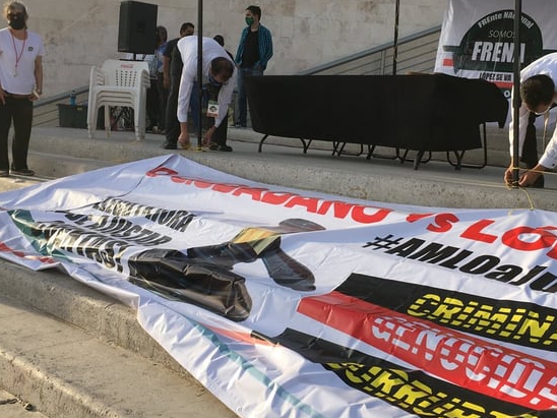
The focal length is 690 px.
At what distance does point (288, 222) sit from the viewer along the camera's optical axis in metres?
3.72

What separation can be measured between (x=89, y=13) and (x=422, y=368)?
12690 millimetres

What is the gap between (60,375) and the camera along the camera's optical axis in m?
2.68

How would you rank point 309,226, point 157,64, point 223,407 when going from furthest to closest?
point 157,64 > point 309,226 > point 223,407

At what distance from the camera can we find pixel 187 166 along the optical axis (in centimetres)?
541

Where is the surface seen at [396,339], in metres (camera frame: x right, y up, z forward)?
(0.40, -0.44, 2.34)

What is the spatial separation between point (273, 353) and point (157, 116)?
881cm

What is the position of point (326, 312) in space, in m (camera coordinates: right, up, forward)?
(0.18, -0.39, 2.60)

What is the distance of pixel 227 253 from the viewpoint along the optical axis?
3452mm

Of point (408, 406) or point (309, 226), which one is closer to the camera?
point (408, 406)

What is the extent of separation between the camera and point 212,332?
8.81 feet

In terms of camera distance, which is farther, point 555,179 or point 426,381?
point 555,179

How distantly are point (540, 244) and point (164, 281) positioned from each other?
1.71 m

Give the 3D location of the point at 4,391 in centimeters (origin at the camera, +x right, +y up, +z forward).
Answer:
(-109, -73, 293)

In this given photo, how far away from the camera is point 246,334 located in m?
2.66

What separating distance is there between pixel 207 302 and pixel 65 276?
1.09 m

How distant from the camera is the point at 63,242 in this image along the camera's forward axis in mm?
4107

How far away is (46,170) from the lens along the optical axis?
695 cm

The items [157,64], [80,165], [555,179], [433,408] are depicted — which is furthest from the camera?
[157,64]

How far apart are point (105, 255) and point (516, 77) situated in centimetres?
260

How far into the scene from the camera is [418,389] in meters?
2.13

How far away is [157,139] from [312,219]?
16.3 ft

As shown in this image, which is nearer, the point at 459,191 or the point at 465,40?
the point at 459,191
